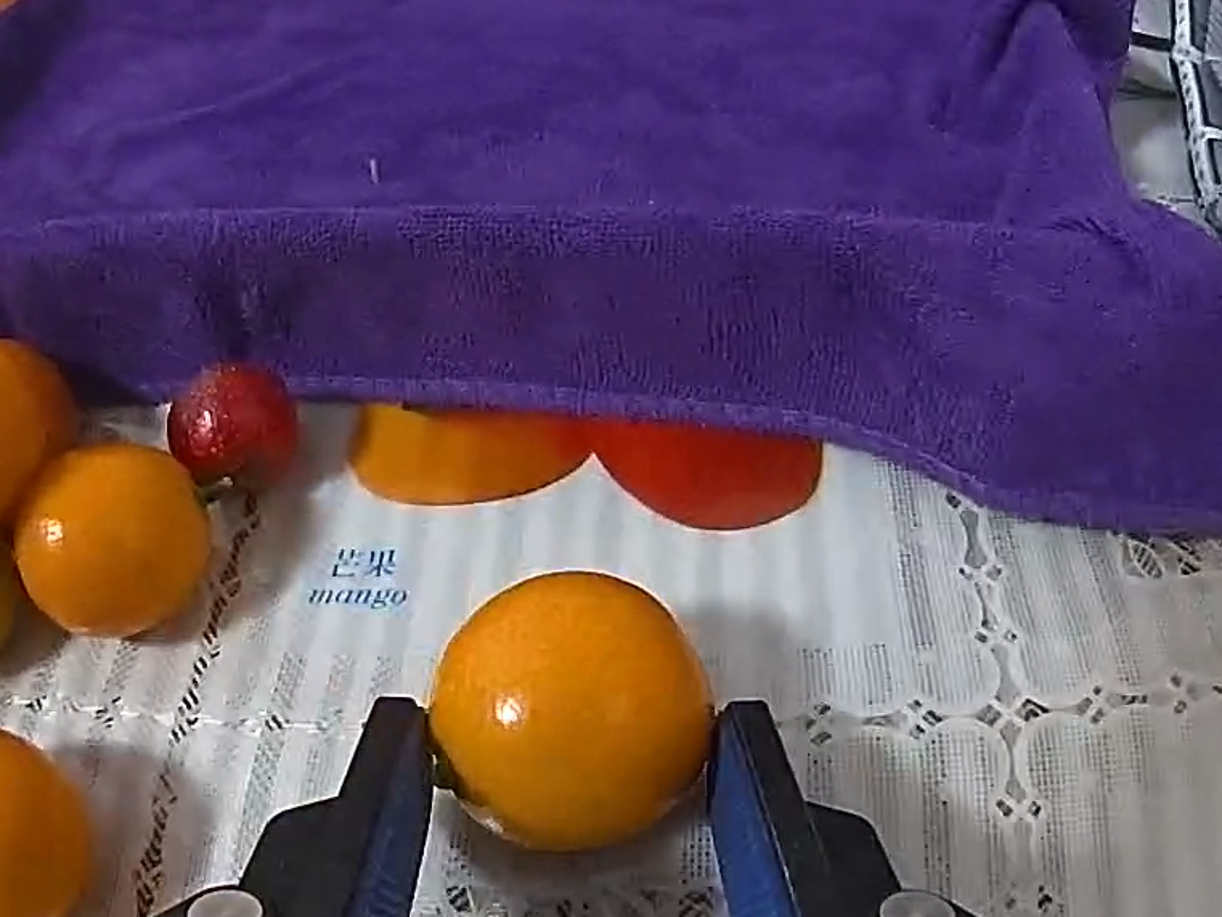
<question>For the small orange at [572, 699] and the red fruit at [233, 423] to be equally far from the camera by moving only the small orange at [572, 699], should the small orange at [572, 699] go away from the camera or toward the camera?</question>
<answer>away from the camera</answer>
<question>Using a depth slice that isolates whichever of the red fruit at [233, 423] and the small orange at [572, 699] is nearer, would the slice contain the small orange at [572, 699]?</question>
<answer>yes</answer>
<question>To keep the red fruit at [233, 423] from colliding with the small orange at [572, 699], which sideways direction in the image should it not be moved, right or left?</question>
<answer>right</answer>
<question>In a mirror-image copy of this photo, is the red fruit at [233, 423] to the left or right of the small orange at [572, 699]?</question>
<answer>right</answer>
